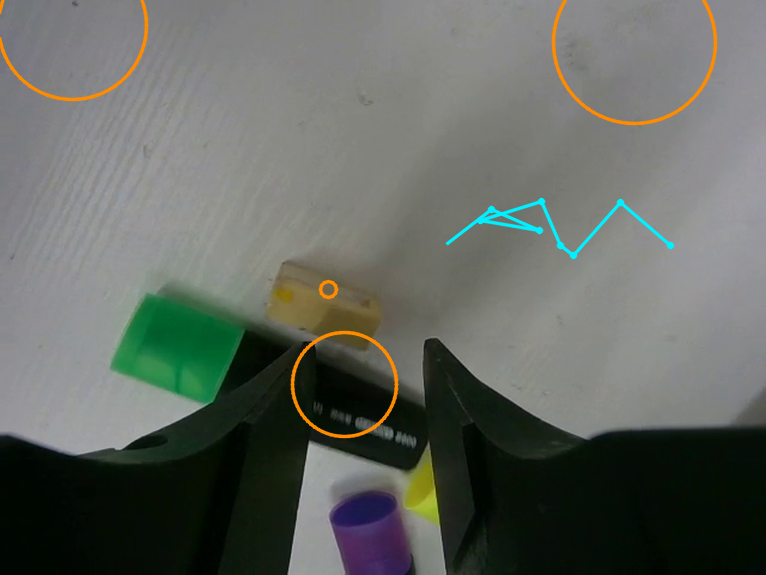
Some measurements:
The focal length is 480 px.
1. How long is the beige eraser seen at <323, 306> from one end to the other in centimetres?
approx. 3.5 cm
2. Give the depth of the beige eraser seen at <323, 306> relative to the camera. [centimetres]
approx. 14.1 cm
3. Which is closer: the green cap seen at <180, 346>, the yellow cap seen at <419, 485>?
the green cap
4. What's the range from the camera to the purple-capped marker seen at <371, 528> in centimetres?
approx. 17.3 cm
